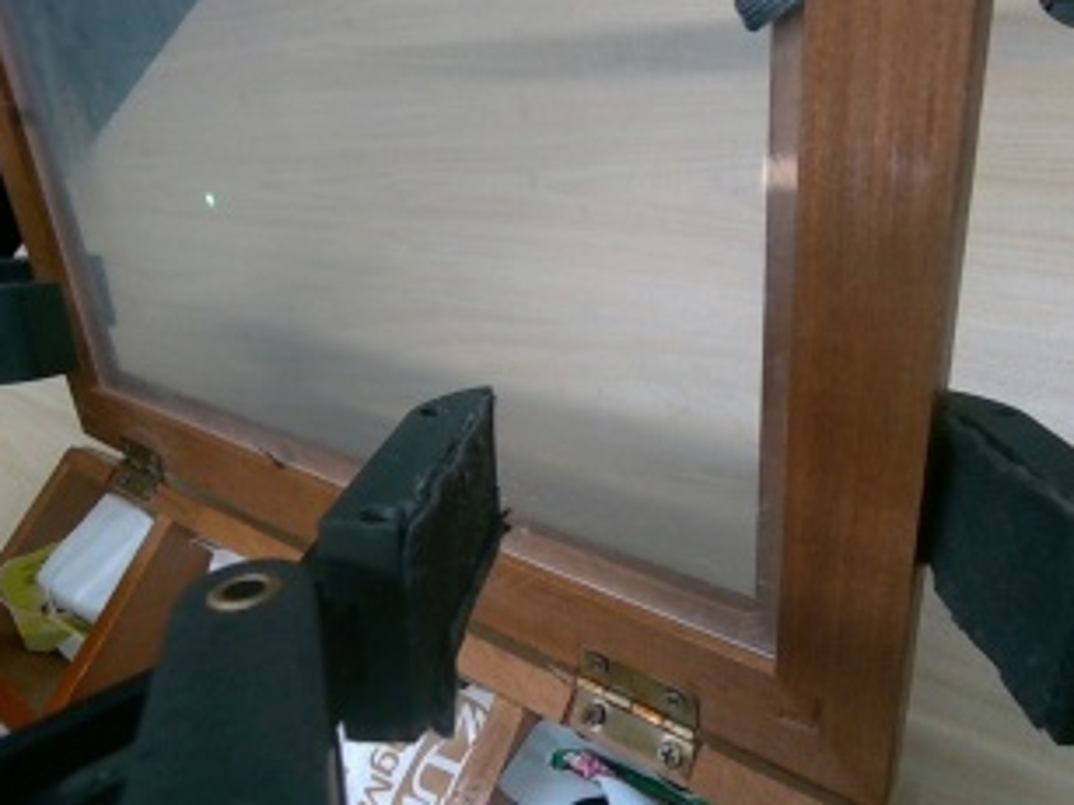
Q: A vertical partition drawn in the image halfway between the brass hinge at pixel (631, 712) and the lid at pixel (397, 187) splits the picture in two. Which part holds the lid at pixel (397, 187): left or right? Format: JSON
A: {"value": "left"}
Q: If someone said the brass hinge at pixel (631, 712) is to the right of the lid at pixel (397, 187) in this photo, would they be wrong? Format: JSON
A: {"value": "no"}
